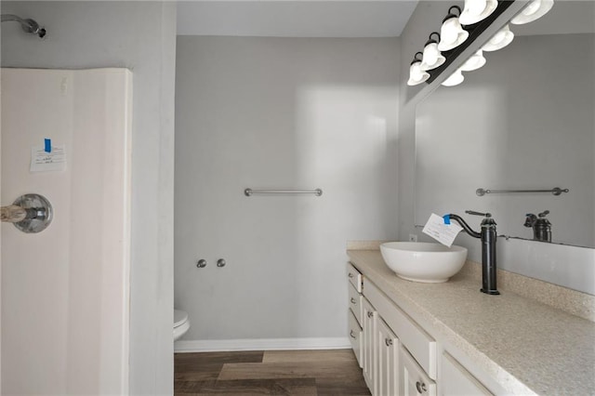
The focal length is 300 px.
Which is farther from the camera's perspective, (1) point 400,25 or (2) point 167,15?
(1) point 400,25

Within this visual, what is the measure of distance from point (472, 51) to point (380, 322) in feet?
4.42

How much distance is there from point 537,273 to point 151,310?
143 cm

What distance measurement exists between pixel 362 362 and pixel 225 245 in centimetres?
123

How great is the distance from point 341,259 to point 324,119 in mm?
1098

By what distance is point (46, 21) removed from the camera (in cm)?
116

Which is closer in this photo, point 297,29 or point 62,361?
point 62,361

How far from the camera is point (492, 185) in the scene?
4.25 ft

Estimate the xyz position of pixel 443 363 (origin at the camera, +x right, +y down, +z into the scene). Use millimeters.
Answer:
(415, 471, 857)

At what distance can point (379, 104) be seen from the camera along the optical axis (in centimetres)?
236

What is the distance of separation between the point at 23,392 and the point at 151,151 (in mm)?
1010

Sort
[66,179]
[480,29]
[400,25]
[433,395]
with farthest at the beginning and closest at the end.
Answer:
[400,25] > [480,29] > [66,179] > [433,395]

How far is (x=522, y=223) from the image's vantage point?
45.5 inches

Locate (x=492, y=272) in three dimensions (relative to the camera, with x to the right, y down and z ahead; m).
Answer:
(0.72, 0.28, 1.12)

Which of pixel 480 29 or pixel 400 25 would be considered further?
pixel 400 25

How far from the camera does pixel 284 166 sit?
2330mm

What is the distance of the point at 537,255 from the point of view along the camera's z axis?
3.55 ft

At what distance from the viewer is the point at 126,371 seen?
113cm

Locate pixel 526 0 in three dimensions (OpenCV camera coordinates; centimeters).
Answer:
(82, -71, 108)

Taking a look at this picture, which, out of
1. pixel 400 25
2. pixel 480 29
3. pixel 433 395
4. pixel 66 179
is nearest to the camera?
pixel 433 395

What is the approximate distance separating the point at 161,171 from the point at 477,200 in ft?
4.56

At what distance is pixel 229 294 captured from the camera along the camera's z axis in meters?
2.31

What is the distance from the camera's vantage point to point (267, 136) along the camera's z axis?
233 cm
